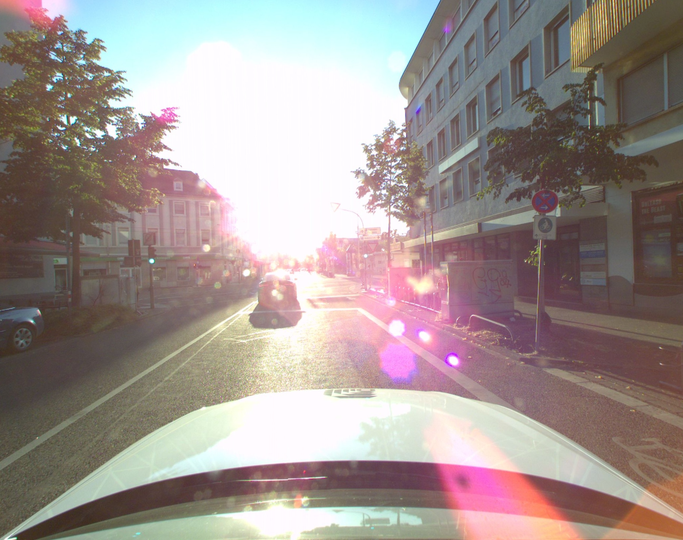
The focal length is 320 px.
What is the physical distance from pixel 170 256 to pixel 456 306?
124 feet

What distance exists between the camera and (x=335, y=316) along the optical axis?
1031cm

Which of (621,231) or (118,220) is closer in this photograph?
(621,231)

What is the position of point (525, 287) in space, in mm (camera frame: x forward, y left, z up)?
(13278, -7744, -721)

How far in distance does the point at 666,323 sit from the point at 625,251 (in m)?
2.60

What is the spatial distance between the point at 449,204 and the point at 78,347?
59.2 feet

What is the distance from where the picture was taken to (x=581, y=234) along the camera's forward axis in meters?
10.1

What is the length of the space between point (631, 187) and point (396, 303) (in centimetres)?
815

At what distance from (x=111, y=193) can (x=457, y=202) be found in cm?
1600

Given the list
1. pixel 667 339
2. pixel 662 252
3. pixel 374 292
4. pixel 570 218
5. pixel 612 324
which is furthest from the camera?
pixel 374 292

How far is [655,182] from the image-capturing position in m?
7.97

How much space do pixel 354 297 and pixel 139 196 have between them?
10.7 m

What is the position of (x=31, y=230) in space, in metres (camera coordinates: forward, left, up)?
(9.64, 9.32, 1.17)

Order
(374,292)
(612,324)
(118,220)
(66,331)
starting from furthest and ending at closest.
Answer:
(374,292) > (118,220) > (66,331) > (612,324)

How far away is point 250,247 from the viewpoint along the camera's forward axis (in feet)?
212

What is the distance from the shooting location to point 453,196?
18.5m

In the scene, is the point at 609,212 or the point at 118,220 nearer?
the point at 609,212

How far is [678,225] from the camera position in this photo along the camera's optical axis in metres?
9.06

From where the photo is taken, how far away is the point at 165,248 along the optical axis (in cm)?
3841

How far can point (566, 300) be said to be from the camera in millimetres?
10994

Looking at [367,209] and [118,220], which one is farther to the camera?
[367,209]

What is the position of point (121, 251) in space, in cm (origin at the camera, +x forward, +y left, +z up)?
(3618, 2492, 211)

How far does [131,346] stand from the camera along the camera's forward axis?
7.06 m
